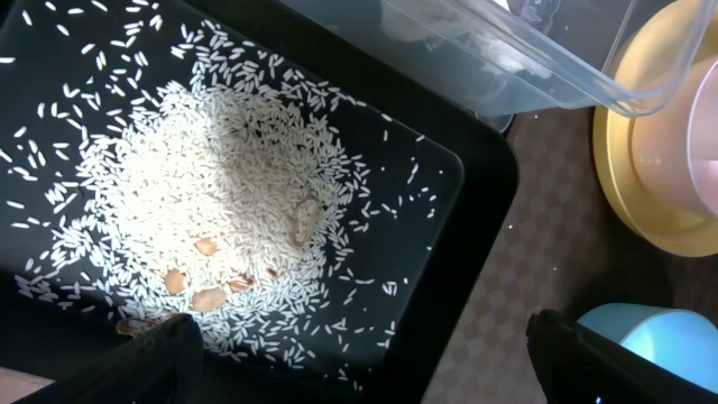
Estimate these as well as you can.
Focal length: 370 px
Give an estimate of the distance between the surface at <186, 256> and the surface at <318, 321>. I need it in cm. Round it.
8 cm
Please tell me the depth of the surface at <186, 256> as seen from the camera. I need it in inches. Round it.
8 in
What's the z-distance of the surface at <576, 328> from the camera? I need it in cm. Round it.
8 cm
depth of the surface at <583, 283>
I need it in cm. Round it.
27 cm
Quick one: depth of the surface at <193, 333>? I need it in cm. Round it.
9 cm
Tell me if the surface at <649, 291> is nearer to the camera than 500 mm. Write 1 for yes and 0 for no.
1
